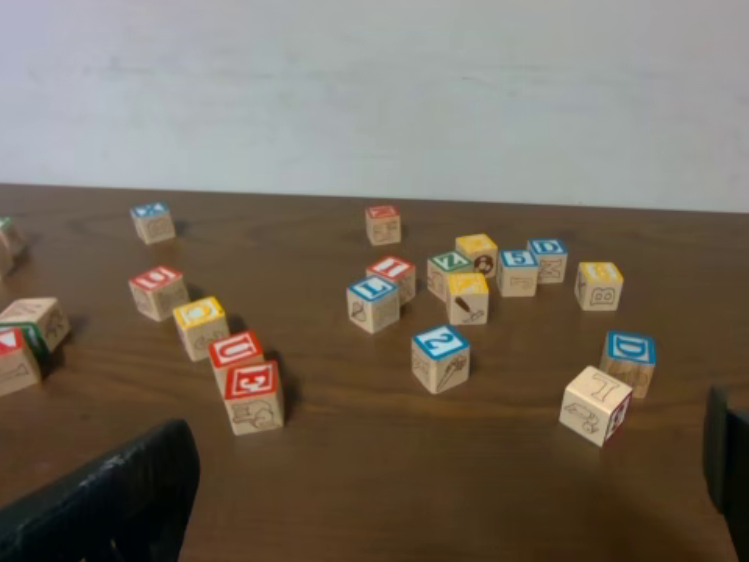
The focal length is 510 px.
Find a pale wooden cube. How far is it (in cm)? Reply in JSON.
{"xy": [596, 395], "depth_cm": 30.0}
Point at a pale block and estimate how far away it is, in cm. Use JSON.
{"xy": [628, 364], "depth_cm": 32.8}
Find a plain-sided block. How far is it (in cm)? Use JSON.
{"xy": [0, 364], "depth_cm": 32.2}
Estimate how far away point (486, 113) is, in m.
0.57
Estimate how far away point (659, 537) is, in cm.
25.6
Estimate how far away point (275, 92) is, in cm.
56.9
